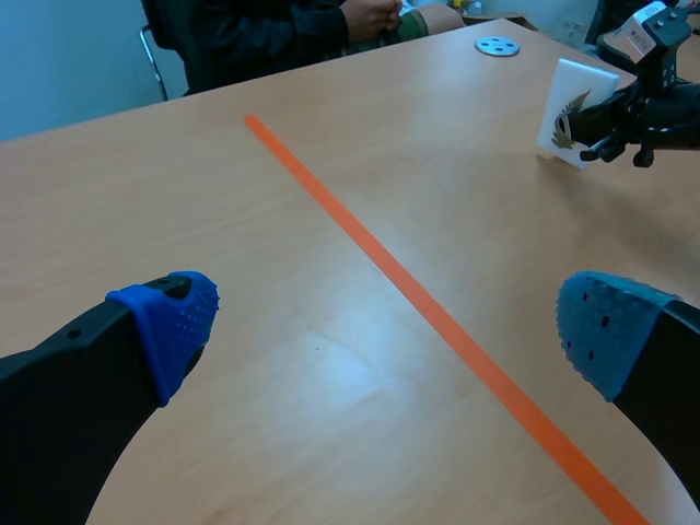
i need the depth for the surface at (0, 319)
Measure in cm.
~34.1 centimeters
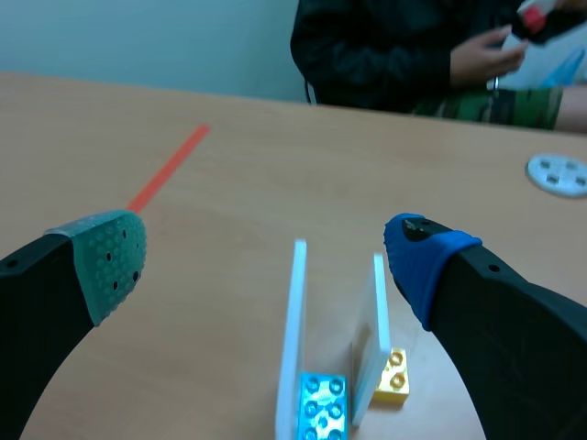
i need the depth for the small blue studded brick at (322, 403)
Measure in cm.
~22.9 centimeters
